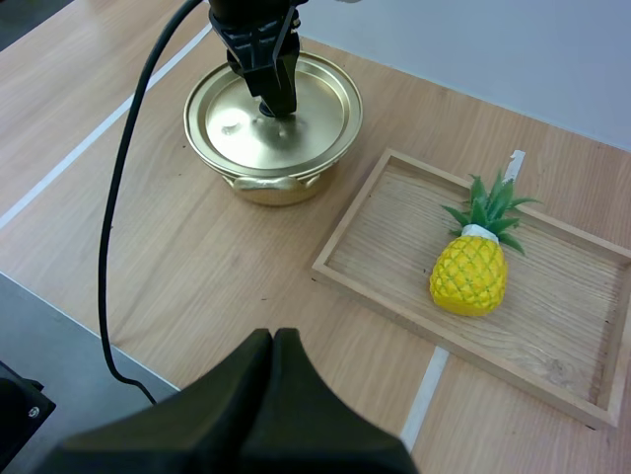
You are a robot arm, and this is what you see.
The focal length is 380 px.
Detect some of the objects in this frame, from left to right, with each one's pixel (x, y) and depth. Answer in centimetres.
yellow toy pineapple: [469, 276], 29.2 cm
wooden tray: [560, 333], 32.8 cm

